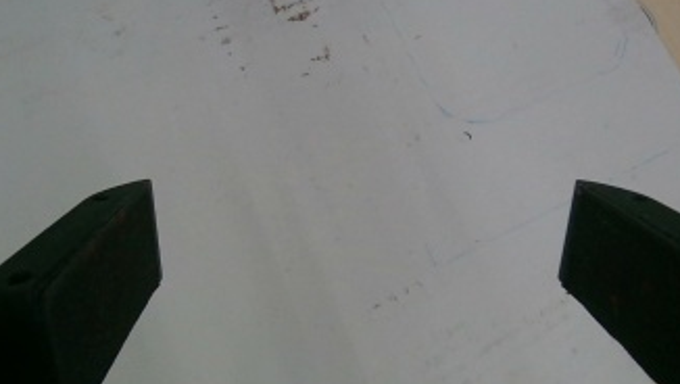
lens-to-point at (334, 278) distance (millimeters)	274
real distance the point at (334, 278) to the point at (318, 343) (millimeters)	38
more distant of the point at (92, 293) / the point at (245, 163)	point at (245, 163)
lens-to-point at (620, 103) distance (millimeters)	350
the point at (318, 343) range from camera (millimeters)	264
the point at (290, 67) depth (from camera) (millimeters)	301
